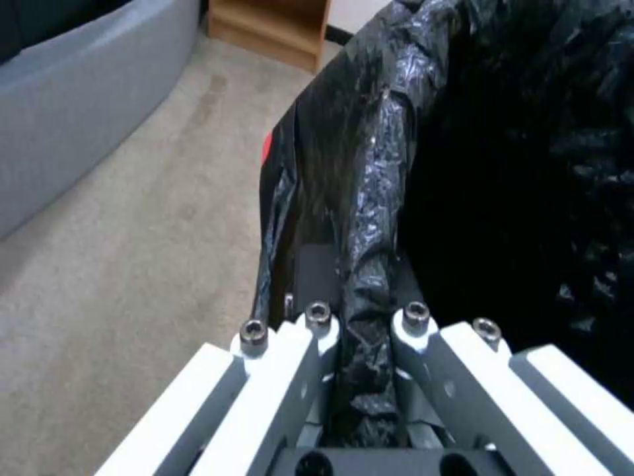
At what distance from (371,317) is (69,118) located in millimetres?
674

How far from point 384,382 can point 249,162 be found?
29.43 inches

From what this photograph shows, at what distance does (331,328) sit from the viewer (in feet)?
0.316

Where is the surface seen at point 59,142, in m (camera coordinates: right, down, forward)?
(-0.451, -0.123, 0.553)

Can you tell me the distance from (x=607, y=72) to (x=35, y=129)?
687 mm

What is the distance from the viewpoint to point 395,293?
102 mm

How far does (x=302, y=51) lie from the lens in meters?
1.141

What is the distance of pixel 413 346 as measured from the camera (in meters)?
0.089

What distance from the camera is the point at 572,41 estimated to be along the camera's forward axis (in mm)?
150

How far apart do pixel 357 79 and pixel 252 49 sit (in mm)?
1140

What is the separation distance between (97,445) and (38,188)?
353mm

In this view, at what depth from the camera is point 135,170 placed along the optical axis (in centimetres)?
67.9

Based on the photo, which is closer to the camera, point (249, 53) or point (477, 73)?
point (477, 73)

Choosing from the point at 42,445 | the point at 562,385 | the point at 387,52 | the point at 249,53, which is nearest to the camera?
the point at 562,385

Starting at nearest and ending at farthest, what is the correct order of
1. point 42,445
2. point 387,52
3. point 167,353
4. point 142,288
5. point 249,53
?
point 387,52 → point 42,445 → point 167,353 → point 142,288 → point 249,53

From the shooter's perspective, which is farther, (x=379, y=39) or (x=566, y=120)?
(x=566, y=120)

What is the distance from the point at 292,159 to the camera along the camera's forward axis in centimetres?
16.5

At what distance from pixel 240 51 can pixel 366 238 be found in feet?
3.818

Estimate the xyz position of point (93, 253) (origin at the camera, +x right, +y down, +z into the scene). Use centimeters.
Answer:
(-38.5, 2.1, 54.4)

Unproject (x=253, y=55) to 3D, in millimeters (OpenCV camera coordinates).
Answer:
(-229, -475, 1126)

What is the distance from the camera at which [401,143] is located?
0.107m

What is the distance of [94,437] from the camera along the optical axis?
1.317ft

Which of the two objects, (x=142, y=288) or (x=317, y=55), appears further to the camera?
(x=317, y=55)
